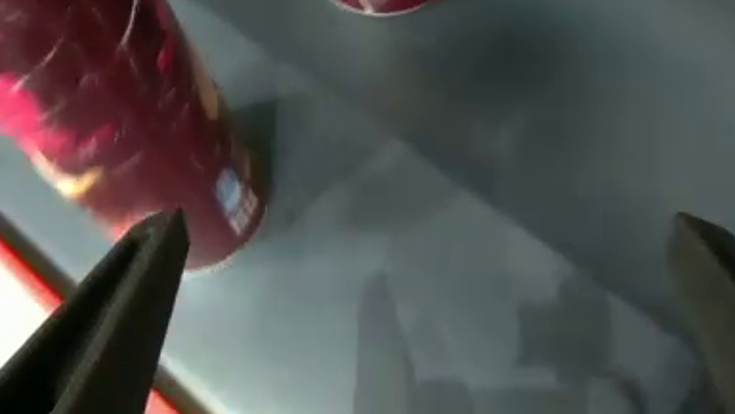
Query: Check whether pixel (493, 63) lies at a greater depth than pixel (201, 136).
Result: Yes.
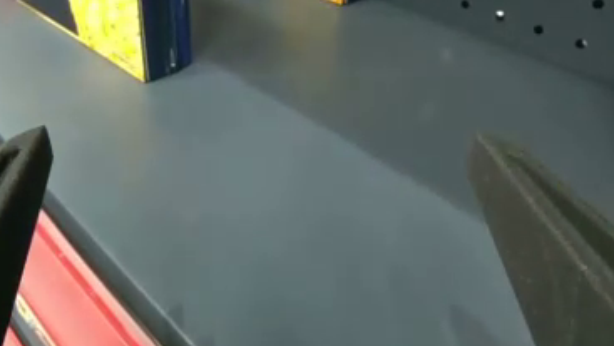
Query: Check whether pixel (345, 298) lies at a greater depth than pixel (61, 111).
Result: No.
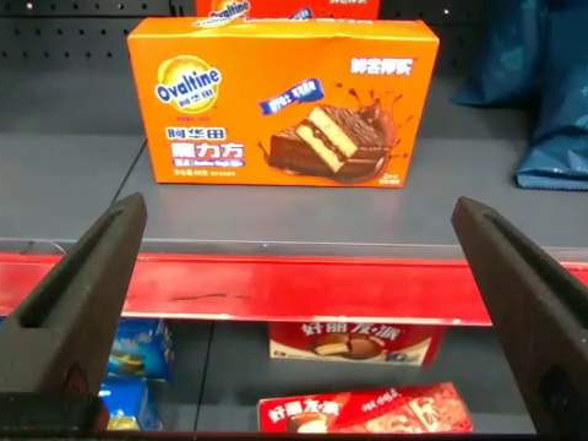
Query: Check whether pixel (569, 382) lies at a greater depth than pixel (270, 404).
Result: No.
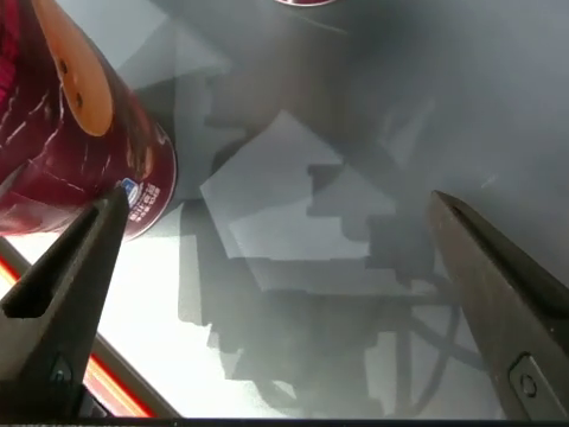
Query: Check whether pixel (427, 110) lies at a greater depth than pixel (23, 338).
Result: Yes.
